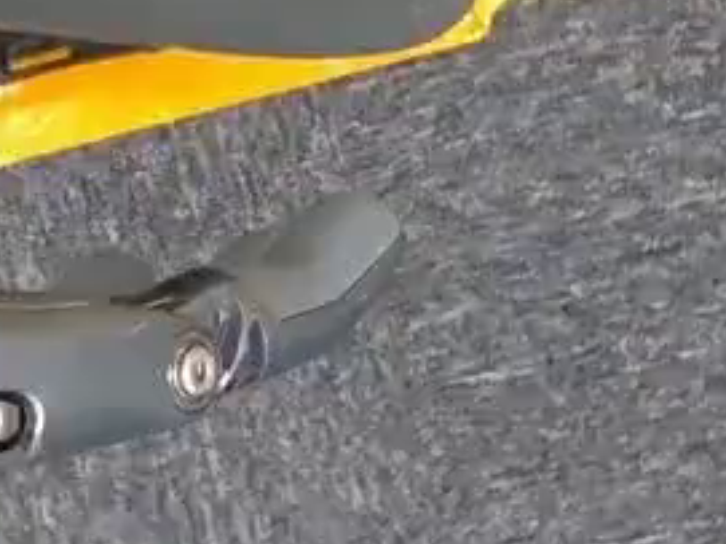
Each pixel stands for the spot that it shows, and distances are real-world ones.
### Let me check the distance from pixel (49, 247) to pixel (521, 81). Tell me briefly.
Approximately 0.282 m.

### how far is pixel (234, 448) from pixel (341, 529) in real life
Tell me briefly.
That's roughly 0.071 m.

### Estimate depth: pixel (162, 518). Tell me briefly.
That's 0.661 m.

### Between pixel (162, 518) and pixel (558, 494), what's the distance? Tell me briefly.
Straight line: 0.212 m.

